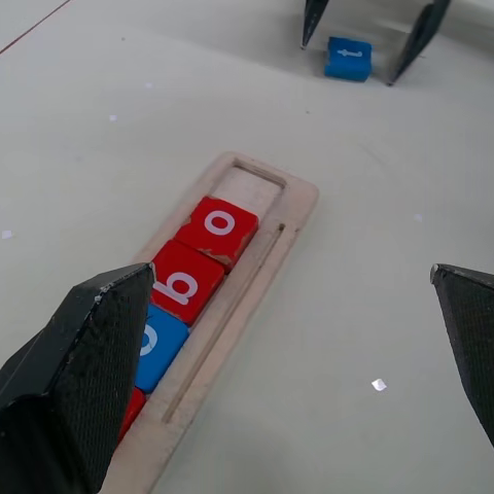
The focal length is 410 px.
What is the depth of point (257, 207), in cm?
21.0
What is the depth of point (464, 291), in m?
0.088
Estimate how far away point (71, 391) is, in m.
0.061
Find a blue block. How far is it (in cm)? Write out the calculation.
Position in the image: (167, 333)
Endpoints: (156, 386), (169, 314)
Apparent span = √((169 − 156)² + (386 − 314)²) = 73 px
Actual span ≈ 3.0 cm
Distance from the camera = focal length × actual span ÷ apparent span = 410 × 3.0 ÷ 73 = 16.8 cm
